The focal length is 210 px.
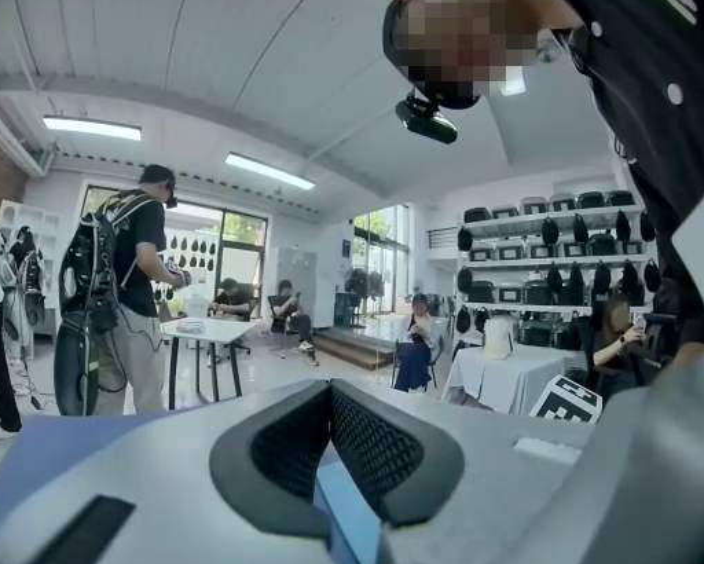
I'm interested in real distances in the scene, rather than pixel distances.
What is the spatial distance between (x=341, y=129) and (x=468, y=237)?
2.07m

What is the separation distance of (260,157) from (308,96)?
56.52 inches

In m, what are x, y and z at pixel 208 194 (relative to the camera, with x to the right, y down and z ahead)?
(-2.875, -1.761, 3.394)

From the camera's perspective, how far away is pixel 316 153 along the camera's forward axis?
2384mm

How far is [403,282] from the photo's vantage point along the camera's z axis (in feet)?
24.65

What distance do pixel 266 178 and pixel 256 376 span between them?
11.109 feet

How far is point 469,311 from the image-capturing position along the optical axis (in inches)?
94.88

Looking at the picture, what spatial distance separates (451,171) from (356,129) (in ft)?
5.81

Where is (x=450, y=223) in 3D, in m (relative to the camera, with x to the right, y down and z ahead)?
(3.969, -2.300, 7.813)

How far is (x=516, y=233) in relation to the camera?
96.72 inches

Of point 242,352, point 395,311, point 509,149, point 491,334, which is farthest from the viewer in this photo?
point 395,311

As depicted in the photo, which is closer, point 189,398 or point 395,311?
point 189,398

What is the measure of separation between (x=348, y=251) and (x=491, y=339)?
4950mm

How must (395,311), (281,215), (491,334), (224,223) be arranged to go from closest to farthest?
(491,334) → (224,223) → (281,215) → (395,311)

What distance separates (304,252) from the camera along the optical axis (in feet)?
14.91

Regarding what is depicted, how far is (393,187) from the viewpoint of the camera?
376.7 centimetres

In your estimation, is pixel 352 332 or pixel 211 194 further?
pixel 352 332

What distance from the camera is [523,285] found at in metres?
2.08

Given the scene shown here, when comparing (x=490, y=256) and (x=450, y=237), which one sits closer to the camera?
(x=490, y=256)

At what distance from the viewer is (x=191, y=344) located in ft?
9.89

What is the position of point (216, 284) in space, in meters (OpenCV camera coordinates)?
(-2.866, 0.068, 3.868)

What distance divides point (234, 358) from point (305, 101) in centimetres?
275.0

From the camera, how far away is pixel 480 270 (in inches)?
105.84
